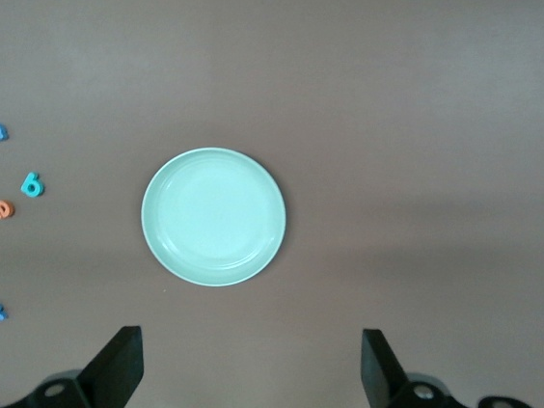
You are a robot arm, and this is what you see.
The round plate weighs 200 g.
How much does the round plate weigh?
200 g
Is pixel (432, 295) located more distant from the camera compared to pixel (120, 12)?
Yes
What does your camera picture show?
It shows a light turquoise plate on a grey-brown surface, with a few small colourful pieces to the left and two dark gripper fingers at the bottom.
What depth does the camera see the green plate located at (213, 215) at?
53.8 centimetres
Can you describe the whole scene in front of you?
A round, pale turquoise plate lies empty on a plain grey-brown surface. A few small colourful pieces, including a teal one shaped like a 6, are along the left side, some cut off by the edge of the view. Two dark gripper fingers reach in from the bottom corners.
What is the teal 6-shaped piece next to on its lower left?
It is next to a small orange piece at the left edge of the view.
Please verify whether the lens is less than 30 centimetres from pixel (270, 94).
No
